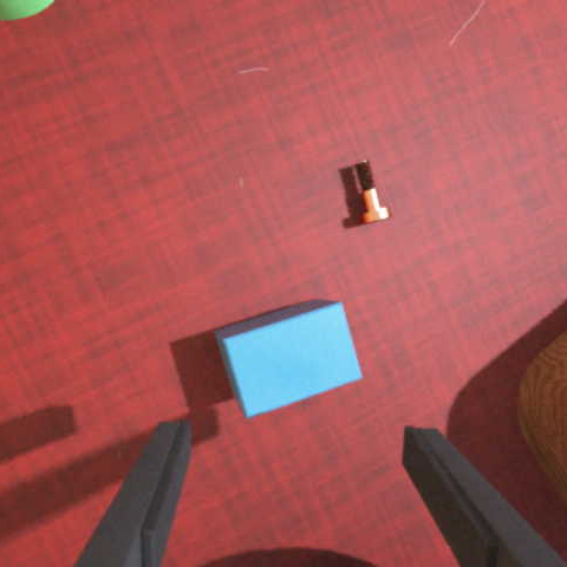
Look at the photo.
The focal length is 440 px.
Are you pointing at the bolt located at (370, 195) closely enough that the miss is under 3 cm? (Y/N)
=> N
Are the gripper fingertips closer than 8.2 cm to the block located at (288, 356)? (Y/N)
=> Y
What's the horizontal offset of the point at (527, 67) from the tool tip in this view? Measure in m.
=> 0.101 m right
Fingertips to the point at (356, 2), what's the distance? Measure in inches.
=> ~6.3 in
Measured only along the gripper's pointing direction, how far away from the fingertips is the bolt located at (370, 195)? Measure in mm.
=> ~66 mm
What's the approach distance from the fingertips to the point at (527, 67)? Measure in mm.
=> ~98 mm
